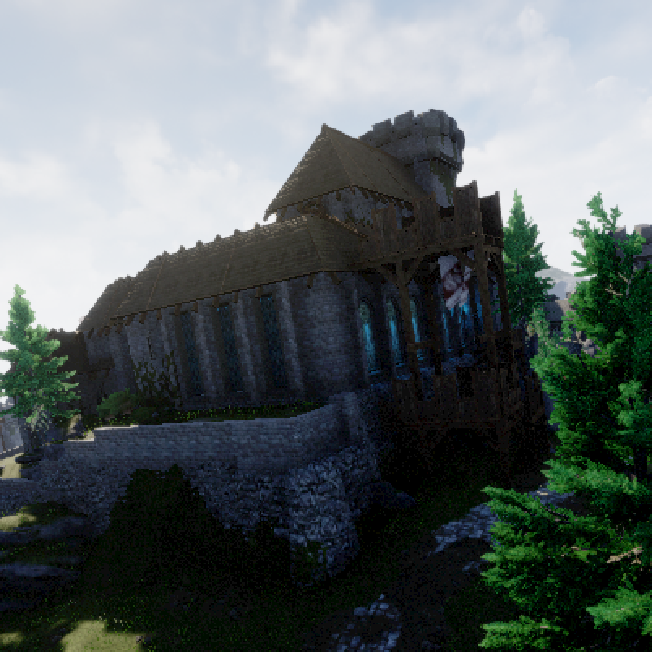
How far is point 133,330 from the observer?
32.7 metres

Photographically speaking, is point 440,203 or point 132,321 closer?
point 132,321

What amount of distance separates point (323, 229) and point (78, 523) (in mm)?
20231

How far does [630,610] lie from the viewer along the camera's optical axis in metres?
4.99

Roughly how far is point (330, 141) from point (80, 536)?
1128 inches

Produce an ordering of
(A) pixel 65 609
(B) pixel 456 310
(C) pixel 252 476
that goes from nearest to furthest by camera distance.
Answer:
(C) pixel 252 476 → (A) pixel 65 609 → (B) pixel 456 310

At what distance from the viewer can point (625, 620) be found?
474 cm

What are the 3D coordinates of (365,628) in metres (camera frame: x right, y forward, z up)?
(1.25, 15.42, -9.59)

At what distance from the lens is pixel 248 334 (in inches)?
1066

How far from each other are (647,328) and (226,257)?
25190 mm

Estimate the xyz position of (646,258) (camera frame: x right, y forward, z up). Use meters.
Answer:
(35.32, 55.46, 7.31)

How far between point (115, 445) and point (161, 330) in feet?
22.9

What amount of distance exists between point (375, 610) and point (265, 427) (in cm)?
830

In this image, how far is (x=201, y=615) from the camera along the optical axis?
61.2ft

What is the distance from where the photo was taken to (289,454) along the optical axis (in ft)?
67.2

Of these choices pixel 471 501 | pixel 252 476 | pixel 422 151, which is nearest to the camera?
pixel 471 501

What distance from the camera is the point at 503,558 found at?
6406mm

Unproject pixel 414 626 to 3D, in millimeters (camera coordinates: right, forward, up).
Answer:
(2669, 14628, -9113)

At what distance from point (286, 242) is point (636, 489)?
22.8 m

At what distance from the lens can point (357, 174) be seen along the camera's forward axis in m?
35.5

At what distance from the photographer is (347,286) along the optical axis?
25995mm

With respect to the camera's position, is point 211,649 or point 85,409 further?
point 85,409

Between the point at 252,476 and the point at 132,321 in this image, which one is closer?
the point at 252,476
